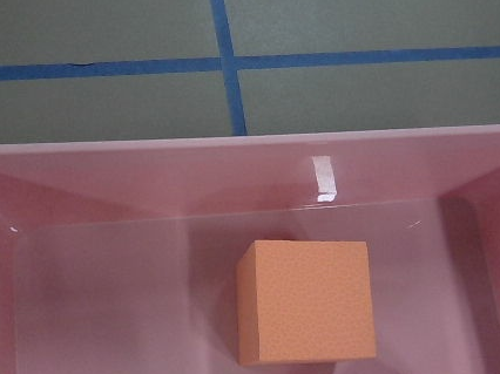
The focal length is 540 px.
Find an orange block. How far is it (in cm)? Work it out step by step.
Location: (304, 291)
Opposite edges: (304, 242), (307, 361)
Apparent size = √((307 − 304)² + (361 − 242)²) = 119 px
Real size ≈ 6.1 cm
Depth = focal length × real size / apparent size = 540 × 6.1 / 119 = 27.7 cm
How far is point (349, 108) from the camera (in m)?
0.387
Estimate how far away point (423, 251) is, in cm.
36.5
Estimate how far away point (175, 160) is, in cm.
26.4
